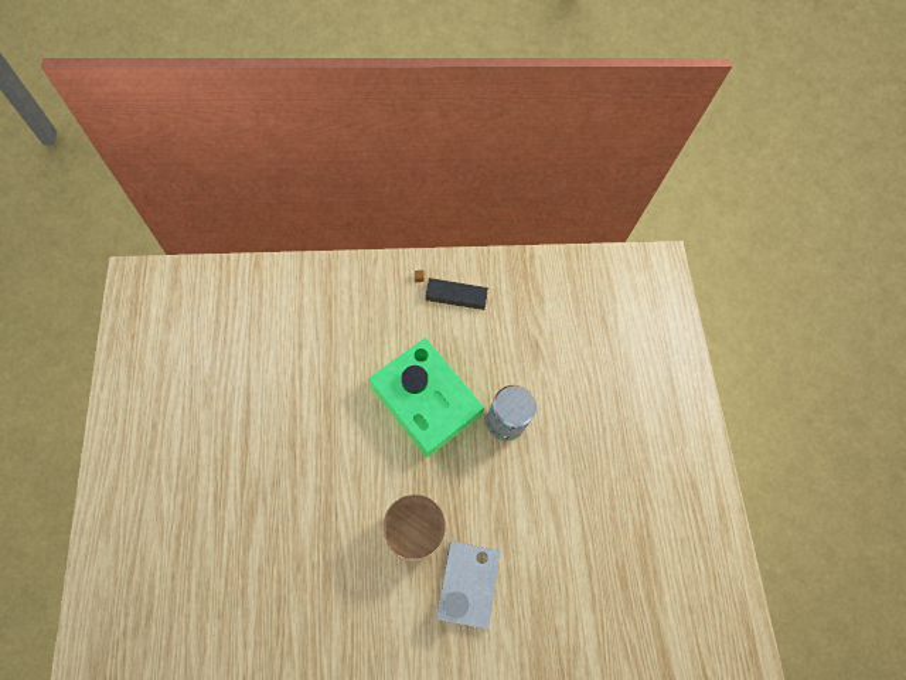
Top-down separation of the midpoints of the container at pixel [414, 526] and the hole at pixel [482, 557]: 0.124 m
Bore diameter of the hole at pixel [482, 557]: 0.020 m
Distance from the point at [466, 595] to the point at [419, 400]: 0.334 m
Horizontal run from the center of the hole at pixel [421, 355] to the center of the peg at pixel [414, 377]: 0.051 m
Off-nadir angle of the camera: 23 deg
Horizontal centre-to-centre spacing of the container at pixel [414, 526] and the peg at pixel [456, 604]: 0.136 m
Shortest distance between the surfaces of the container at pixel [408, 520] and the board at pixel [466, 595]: 0.016 m
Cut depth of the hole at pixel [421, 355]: 0.042 m
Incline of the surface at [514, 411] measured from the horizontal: 0 deg
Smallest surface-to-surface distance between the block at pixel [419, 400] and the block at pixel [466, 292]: 0.097 m
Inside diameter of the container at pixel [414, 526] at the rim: 0.100 m
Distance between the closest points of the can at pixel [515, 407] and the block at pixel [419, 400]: 0.009 m
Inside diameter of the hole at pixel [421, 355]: 0.027 m
